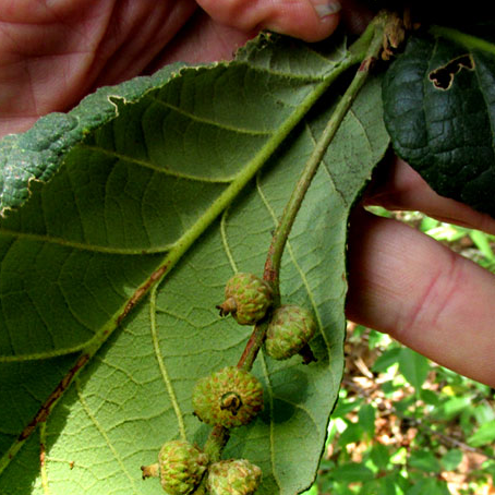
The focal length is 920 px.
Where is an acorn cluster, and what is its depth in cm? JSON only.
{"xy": [222, 414], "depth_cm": 16.2}
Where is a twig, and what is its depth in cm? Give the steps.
Position in the image: (310, 170)
Edges: (238, 363), (382, 13)
Size in pixels = sqrt((382 - 238)**2 + (363 - 13)**2) = 378 px
True size ~ 7.5 cm
Distance = focal length * true size / size in pixels = 920 * 7.5 / 378 = 18.3 cm
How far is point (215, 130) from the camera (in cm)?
19.1
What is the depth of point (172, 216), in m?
0.186
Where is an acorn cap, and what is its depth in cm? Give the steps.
Position in the image: (228, 397)
Edges: (192, 402), (262, 393)
Size in pixels = sqrt((262 - 192)**2 + (402 - 393)**2) = 71 px
True size ~ 1.2 cm
Distance = focal length * true size / size in pixels = 920 * 1.2 / 71 = 15.5 cm
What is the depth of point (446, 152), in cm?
17.8
